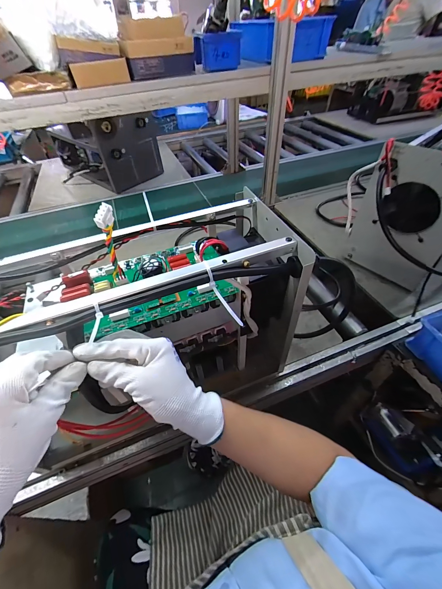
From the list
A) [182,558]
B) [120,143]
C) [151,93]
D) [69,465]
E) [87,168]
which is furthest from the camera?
[87,168]

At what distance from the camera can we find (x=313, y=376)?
521 mm

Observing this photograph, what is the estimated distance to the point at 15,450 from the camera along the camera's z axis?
18.7 cm

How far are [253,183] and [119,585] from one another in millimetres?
1263

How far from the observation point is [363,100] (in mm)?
1878

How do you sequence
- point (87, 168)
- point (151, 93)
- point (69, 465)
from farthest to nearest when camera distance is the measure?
1. point (87, 168)
2. point (151, 93)
3. point (69, 465)

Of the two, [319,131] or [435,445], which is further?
[319,131]

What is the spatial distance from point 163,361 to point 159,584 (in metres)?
0.491

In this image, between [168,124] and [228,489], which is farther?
[168,124]

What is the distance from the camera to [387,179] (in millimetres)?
526

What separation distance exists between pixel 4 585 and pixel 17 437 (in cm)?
40.2

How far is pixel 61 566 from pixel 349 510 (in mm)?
578

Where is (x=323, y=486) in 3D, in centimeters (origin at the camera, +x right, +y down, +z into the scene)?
(11.3, 21.2, 27.8)

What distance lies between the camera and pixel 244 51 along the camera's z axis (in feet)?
2.436

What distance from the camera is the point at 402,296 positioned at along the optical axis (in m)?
0.643

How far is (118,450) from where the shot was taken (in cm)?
43.8

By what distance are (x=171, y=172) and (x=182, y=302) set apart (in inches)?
44.77

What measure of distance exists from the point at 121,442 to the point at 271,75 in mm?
1002

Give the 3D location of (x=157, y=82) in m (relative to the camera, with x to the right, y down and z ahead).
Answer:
(-0.166, -0.554, 0.655)

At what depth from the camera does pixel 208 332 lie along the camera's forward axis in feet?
1.280

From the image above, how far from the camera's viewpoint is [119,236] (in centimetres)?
35.1

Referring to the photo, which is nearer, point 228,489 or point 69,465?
point 69,465

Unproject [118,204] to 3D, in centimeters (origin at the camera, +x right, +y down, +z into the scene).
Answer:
(-43.0, -37.5, 105.2)
